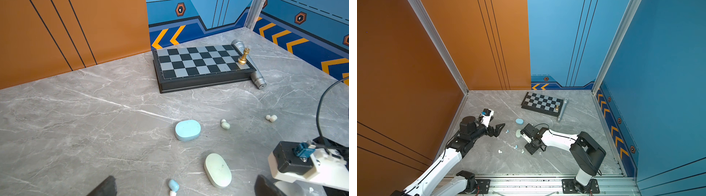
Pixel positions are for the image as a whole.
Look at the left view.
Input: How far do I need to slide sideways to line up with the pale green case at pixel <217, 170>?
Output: Right by 6.3 cm
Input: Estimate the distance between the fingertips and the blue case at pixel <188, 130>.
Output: 22.1 cm
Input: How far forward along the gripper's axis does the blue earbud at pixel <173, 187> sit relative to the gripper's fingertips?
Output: 10.2 cm
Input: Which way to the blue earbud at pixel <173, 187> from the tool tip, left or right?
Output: Left
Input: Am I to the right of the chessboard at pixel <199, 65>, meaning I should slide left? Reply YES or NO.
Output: NO
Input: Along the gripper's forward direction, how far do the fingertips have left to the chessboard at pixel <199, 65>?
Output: 38.9 cm
